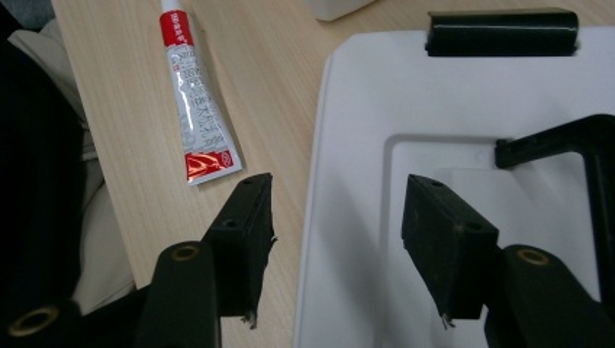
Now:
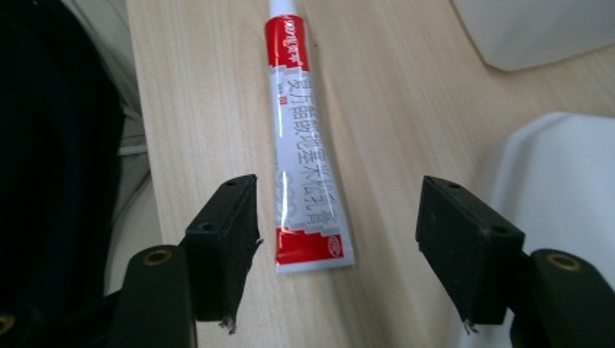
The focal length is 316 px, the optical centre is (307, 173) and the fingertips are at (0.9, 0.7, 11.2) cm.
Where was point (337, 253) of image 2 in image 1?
[228, 163]
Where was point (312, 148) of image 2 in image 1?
[200, 95]
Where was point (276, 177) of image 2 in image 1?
[179, 121]
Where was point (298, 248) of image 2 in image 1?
[201, 165]
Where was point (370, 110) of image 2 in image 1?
[245, 67]
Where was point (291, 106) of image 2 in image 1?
[182, 70]
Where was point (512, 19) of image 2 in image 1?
out of view
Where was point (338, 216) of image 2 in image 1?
[225, 137]
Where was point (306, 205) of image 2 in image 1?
[202, 134]
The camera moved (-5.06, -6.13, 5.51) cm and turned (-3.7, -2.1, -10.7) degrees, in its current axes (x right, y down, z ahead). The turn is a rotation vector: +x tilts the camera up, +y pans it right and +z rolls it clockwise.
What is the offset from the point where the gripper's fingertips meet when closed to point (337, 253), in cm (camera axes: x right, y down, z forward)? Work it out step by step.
Same point in image 1: (228, 163)
Lens distortion: small
Without the rotation = (228, 163) rotated by (3.7, 2.1, 10.7) degrees = (245, 129)
Shift in y = 129 − 253 = -124 px
Pixels from centre = 129 − 173 = -44 px
Depth = (focal length × move down − pixels from centre × move ahead) / shift = (316 × (-6.13) − (-44) × 5.51) / (-124) = (-1937.08 − (-242.44)) / (-124) = -1694.64 / (-124) = 13.7 cm
Right of the camera = (x − centre x) × depth / focal length = (337 − 307) × 13.7 / 316 = 1.3 cm
Down from the camera = (y − centre y) × depth / focal length = (253 − 173) × 13.7 / 316 = 3.5 cm
From the fingertips = (right, down, depth) − fingertips = (1.3, 3.5, 13.7) − (0.9, 0.7, 11.2) = (0.4, 2.8, 2.5) cm
Between the fingers? no
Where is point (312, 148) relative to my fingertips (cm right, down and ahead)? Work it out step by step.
Same point in image 1: (200, 95)
Lens distortion: small
Without the rotation = (200, 95) rotated by (3.7, 2.1, 10.7) degrees = (229, 56)
Shift in y = 56 − 148 = -92 px
Pixels from centre = 56 − 173 = -117 px
Depth = (focal length × move down − pixels from centre × move ahead) / shift = (316 × (-6.13) − (-117) × 5.51) / (-92) = (-1937.08 − (-644.67)) / (-92) = -1292.41 / (-92) = 14.0 cm
Right of the camera = (x − centre x) × depth / focal length = (312 − 307) × 14.0 / 316 = 0.2 cm
Down from the camera = (y − centre y) × depth / focal length = (148 − 173) × 14.0 / 316 = -1.1 cm
From the fingertips = (right, down, depth) − fingertips = (0.2, -1.1, 14.0) − (0.9, 0.7, 11.2) = (-0.7, -1.8, 2.8) cm
Between the fingers? no
